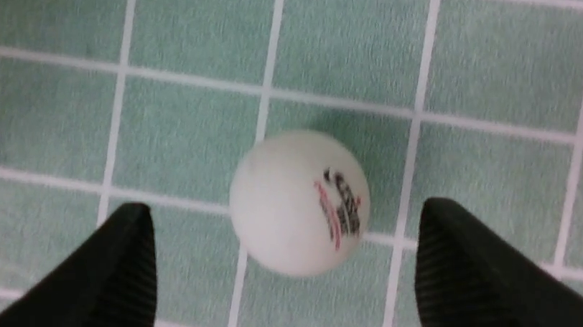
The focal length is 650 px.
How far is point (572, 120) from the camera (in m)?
0.201
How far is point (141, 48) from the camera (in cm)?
21.8
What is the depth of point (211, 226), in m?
0.216
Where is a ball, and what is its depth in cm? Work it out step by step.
Location: (300, 201)
Endpoints: (299, 130), (299, 277)
Size in pixels = 277 - 130 = 147 px
Real size ~ 4.0 cm
Depth = focal length * real size / size in pixels = 650 * 4.0 / 147 = 17.7 cm
